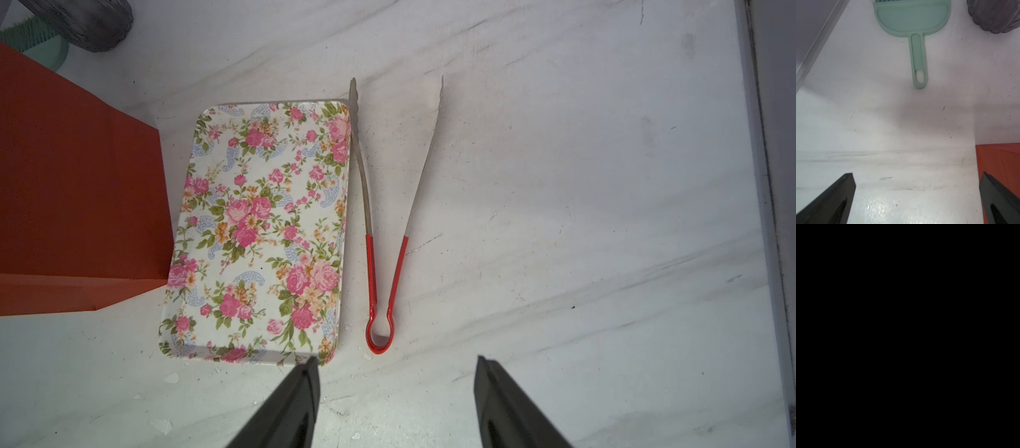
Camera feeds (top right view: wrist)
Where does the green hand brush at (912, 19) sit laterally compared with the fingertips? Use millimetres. Left by 15 millimetres.
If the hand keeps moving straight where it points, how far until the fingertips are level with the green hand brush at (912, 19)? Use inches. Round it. Approx. 7 inches.
